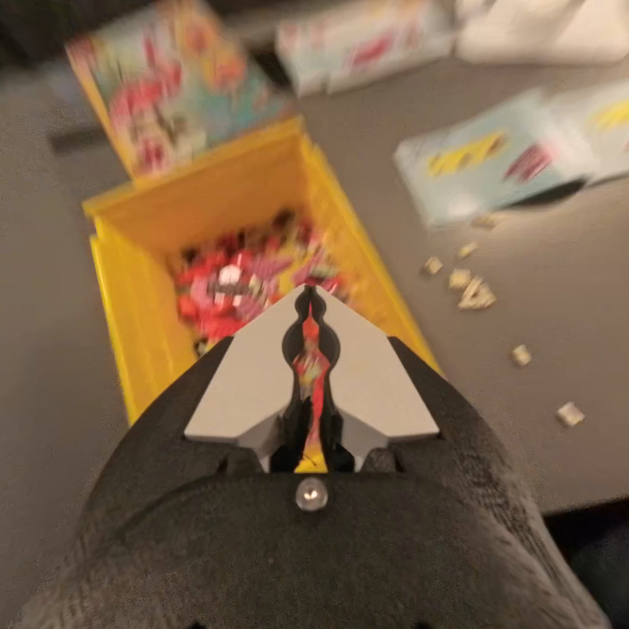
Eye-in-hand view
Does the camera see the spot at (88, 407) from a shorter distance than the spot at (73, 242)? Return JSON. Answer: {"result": true}
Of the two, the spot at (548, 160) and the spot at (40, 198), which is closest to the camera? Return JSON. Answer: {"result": "spot at (548, 160)"}
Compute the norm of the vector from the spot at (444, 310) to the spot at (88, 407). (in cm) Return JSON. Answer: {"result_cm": 41.1}
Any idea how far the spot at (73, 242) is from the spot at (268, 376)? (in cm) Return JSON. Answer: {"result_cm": 42.1}
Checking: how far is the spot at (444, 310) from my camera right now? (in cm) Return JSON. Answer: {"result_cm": 29.1}
